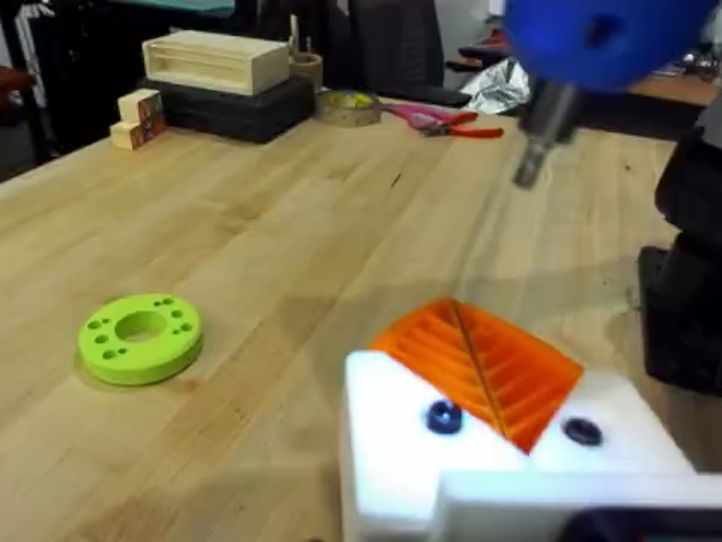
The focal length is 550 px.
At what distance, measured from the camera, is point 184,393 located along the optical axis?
14.63 inches

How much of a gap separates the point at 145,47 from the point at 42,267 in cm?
44.7

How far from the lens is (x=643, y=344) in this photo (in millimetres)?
458

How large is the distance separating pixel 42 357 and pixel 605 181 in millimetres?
678

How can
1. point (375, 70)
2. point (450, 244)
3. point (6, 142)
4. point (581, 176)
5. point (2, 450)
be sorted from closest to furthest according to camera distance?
point (2, 450)
point (450, 244)
point (581, 176)
point (375, 70)
point (6, 142)

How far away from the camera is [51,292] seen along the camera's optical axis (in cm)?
45.4

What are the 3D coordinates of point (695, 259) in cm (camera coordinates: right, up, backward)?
(24.7, 0.8, -42.5)

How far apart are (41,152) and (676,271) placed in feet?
8.710

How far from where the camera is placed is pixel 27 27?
2.139m

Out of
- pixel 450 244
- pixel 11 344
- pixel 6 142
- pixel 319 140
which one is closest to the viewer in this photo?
pixel 11 344

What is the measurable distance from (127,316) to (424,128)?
58.1cm

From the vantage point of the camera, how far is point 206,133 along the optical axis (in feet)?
2.610

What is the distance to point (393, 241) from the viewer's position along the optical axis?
22.43 inches

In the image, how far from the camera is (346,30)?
148.8cm

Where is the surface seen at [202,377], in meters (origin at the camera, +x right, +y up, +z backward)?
(-0.115, -0.077, -0.387)

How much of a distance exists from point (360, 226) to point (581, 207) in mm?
272

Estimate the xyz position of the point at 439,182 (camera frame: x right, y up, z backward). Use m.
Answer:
(0.099, 0.111, -0.703)

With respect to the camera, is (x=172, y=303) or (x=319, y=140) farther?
(x=319, y=140)

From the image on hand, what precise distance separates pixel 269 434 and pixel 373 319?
14.4cm

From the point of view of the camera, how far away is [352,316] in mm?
458

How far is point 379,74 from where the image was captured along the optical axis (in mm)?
1513

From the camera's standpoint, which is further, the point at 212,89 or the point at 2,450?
the point at 212,89

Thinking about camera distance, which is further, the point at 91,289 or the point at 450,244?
the point at 450,244
